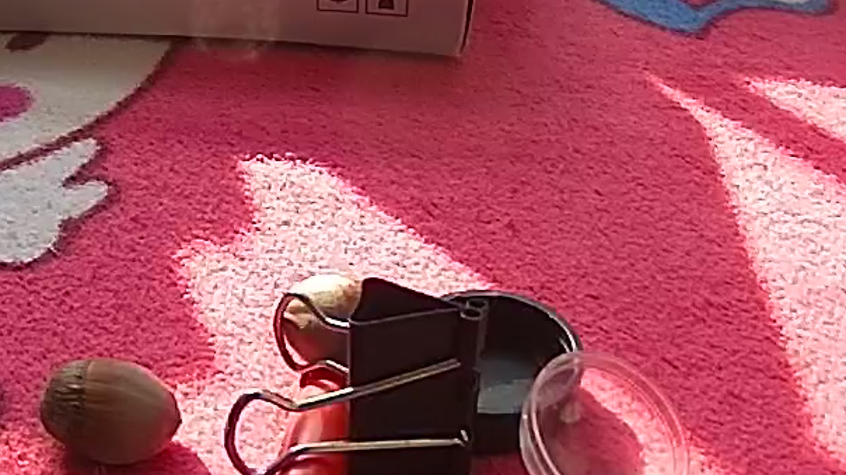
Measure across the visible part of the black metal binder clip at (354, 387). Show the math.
True span ≈ 2.8 cm
Edge pixels: (348, 458), (364, 280)
Span in the image = √((364 - 348)² + (458 - 280)²) = 179 px
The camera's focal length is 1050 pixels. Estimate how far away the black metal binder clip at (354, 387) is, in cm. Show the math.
Depth = focal length × true span / span in the image = 1050 × 2.8 / 179 = 16.4 cm
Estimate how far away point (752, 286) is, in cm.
21.4
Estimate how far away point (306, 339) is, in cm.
17.8
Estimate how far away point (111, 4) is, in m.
0.287
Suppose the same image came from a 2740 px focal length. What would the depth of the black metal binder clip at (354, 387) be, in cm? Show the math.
Depth = focal length × true span / span in the image = 2740 × 2.8 / 179 = 42.9 cm
